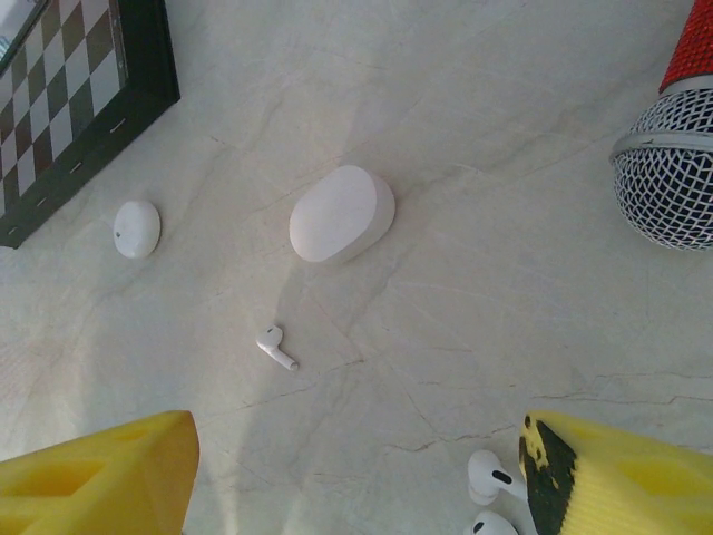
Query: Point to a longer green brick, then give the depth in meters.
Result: This photo doesn't show any longer green brick.
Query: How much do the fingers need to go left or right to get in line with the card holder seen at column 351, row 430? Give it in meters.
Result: I can't spot any card holder.
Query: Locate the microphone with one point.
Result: column 680, row 167
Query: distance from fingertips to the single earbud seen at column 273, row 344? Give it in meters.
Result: 0.180 m
